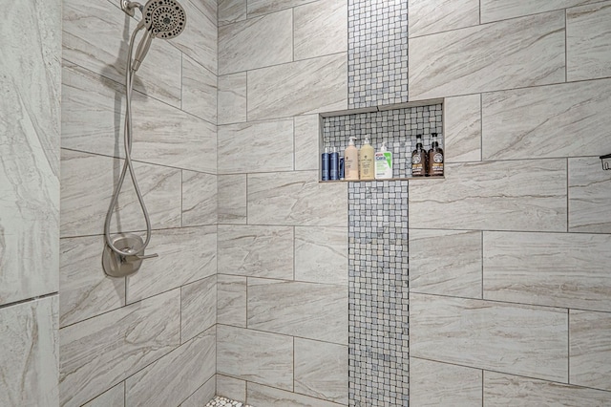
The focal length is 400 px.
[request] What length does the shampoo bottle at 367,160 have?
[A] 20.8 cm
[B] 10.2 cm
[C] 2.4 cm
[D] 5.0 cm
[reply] [A] 20.8 cm
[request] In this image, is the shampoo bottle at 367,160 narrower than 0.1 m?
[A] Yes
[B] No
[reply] [A] Yes
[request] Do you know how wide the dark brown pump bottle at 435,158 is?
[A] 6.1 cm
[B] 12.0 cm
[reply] [A] 6.1 cm
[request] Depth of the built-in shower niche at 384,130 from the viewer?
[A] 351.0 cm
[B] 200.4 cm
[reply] [B] 200.4 cm
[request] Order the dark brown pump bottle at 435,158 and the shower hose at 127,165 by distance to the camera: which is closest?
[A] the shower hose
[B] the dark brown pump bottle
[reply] [A] the shower hose
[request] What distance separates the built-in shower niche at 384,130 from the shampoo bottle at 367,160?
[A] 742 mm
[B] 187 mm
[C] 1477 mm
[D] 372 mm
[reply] [B] 187 mm
